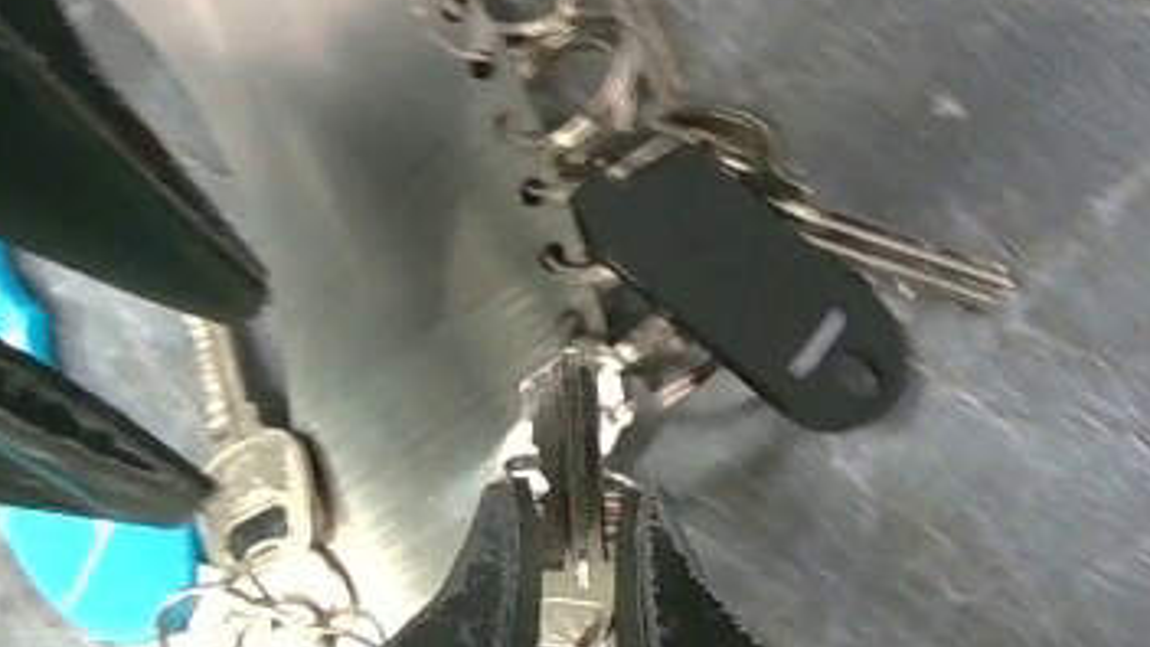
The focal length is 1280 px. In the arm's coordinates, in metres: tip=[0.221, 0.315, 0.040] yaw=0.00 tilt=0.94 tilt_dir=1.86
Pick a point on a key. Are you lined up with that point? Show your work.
Key: at (736, 135)
Spot straight below the gripper: (589, 521)
Error right in the picture: about 0.011 m
Error up in the picture: about 0.048 m
Picture right, in the arm's axes = (cos(yaw), sin(yaw)) = (cos(0.00), sin(0.00)) = (1.000, 0.000)
Picture up, in the arm's axes = (-sin(yaw), cos(yaw)) = (0.000, 1.000)
Move = error right * picture right + error up * picture up = 0.011 * (1.000, 0.000) + 0.048 * (0.000, 1.000) = (0.011, 0.048) m
Goal = tip + move = (0.221, 0.315) + (0.011, 0.048) = (0.232, 0.363) m
Distance to move = sqrt(0.011^2 + 0.048^2) = 0.049 m
Lined up (within 0.02 m)? 0.049 >= 0.02, so no
